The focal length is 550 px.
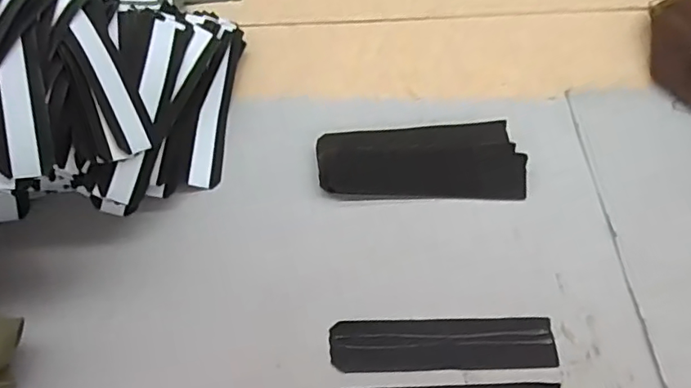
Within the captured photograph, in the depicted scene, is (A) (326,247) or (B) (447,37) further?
(B) (447,37)

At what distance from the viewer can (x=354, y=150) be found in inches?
16.07

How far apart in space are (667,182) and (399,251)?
0.674 ft

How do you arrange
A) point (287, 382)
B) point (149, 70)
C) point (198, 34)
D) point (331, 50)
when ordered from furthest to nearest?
point (331, 50)
point (198, 34)
point (149, 70)
point (287, 382)

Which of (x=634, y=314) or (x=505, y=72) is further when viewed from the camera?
(x=505, y=72)

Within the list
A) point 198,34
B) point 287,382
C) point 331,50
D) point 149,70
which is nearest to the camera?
point 287,382

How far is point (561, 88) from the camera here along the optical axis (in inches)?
18.26

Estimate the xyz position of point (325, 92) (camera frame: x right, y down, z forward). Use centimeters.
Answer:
(-1.7, -8.0, 43.7)

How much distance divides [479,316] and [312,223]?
12.6cm

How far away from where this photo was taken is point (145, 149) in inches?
13.97

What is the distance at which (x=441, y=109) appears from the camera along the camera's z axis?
438 millimetres

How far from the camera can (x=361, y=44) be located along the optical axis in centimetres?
47.0

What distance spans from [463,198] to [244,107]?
0.583 feet

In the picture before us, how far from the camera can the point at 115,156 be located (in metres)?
0.34

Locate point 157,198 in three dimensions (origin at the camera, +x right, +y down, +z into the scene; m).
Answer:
(-0.132, 0.003, 0.370)

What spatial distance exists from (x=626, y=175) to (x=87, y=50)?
1.270 ft

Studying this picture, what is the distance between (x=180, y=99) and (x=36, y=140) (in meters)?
0.11

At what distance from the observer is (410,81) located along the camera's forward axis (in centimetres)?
45.5

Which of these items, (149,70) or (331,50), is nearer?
(149,70)

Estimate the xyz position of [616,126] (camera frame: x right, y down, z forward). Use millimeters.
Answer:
(205, -51, 448)

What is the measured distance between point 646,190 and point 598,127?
6.0 cm

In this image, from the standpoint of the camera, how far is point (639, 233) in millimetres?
403

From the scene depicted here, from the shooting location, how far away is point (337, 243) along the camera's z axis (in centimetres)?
37.7
